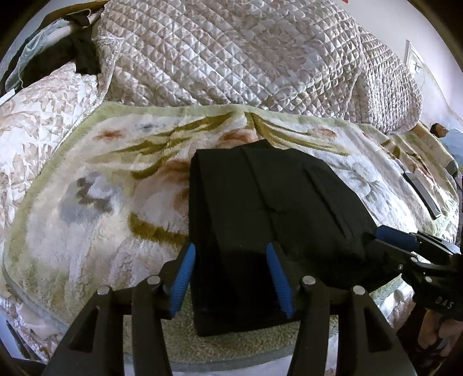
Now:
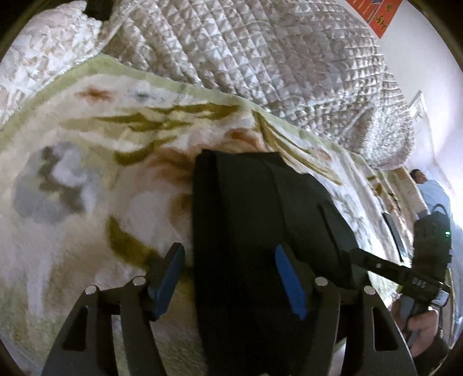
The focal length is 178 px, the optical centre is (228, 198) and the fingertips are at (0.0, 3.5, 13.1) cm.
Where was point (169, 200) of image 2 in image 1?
[173, 195]
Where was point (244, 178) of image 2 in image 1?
[222, 164]
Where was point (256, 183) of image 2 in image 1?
[233, 166]
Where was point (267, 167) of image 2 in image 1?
[242, 151]
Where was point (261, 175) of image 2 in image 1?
[238, 159]
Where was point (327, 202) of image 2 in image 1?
[316, 168]
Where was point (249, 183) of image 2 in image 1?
[227, 167]
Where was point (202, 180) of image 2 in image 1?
[193, 177]
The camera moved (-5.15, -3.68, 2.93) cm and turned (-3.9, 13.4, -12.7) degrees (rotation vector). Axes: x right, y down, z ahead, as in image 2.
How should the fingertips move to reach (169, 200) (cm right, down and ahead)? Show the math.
Match in image 1: (173, 195)
Lens distortion: small
With the camera's turn undone = (173, 195) rotated by (3.9, -13.4, 12.7) degrees = (126, 164)
Disparity in x = 126 − 169 = -43 px
Pixels from centre = 126 − 228 = -102 px
Depth = (focal length × move right − pixels from centre × move ahead) / disparity = (178 × (-5.15) − (-102) × 2.93) / (-43) = (-916.7 − (-298.86)) / (-43) = -617.84 / (-43) = 14.4 cm
Right of the camera ≈ -5.0 cm
Down from the camera ≈ 0.2 cm
Offset = (right, down, depth) − fingertips = (-5.0, 0.2, 14.4) − (0.0, 3.5, 13.1) = (-5.0, -3.3, 1.3) cm
Between the fingers? no
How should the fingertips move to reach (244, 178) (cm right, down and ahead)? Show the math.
Match in image 1: (222, 164)
Lens distortion: small
With the camera's turn undone = (222, 164) rotated by (3.9, -13.4, 12.7) degrees = (189, 145)
Disparity in x = 189 − 244 = -55 px
Pixels from centre = 189 − 228 = -39 px
Depth = (focal length × move right − pixels from centre × move ahead) / disparity = (178 × (-5.15) − (-39) × 2.93) / (-55) = (-916.7 − (-114.27)) / (-55) = -802.43 / (-55) = 14.6 cm
Right of the camera = (x − centre x) × depth / focal length = (244 − 228) × 14.6 / 178 = 1.3 cm
Down from the camera = (y − centre y) × depth / focal length = (178 − 198) × 14.6 / 178 = -1.6 cm
Offset = (right, down, depth) − fingertips = (1.3, -1.6, 14.6) − (0.0, 3.5, 13.1) = (1.3, -5.1, 1.5) cm
Between the fingers? no
